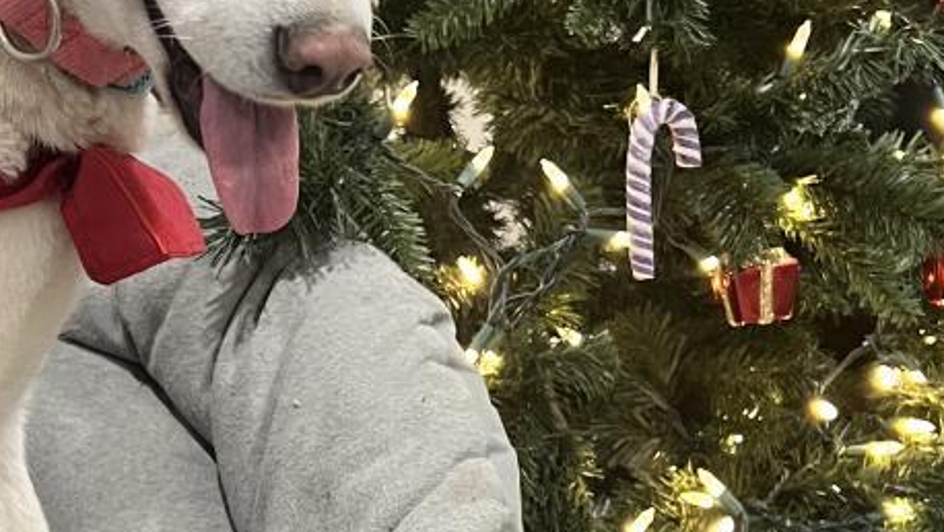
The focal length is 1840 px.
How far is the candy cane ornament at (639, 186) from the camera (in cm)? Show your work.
Opposite edges: (653, 92), (653, 278)
Actual size ≈ 15.9 cm
Size in the image = 278 - 92 = 186 px
Distance = focal length · actual size / size in the image = 1840 · 15.9 / 186 = 157.3 cm
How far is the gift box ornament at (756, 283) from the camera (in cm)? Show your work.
Opposite edges: (712, 285), (798, 285)
Actual size ≈ 7.8 cm
Size in the image = 798 - 712 = 86 px
Distance = focal length · actual size / size in the image = 1840 · 7.8 / 86 = 166.9 cm
